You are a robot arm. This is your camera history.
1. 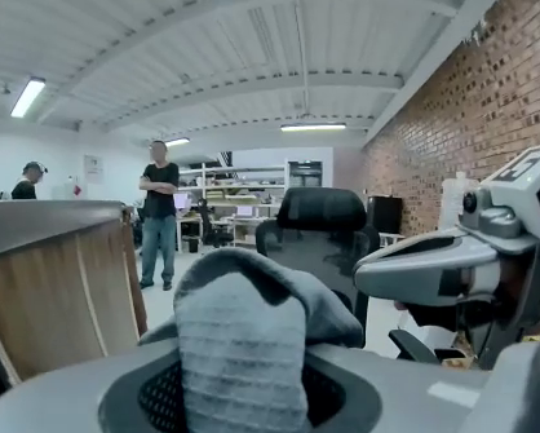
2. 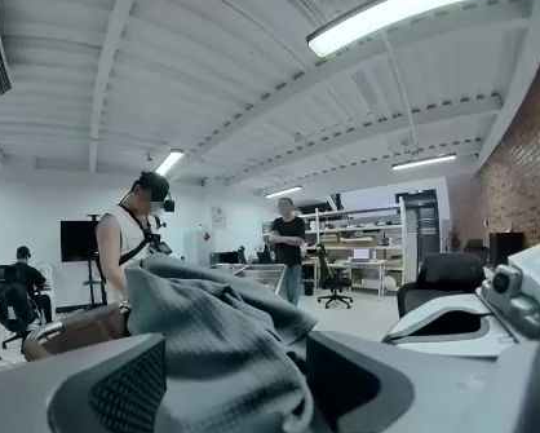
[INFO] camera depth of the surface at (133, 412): 0.037 m
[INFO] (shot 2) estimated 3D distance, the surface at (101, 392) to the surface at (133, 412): 0.024 m
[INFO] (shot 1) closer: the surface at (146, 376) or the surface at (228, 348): The surface at (146, 376)
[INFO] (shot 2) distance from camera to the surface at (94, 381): 0.027 m
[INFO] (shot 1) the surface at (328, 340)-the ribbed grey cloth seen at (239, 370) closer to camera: The ribbed grey cloth seen at (239, 370)
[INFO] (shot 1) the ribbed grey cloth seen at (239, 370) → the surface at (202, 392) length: 0.021 m
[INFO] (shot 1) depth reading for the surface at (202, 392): 0.063 m
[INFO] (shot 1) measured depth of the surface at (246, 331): 0.076 m
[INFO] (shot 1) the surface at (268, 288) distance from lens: 0.091 m
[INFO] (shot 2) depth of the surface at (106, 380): 0.031 m
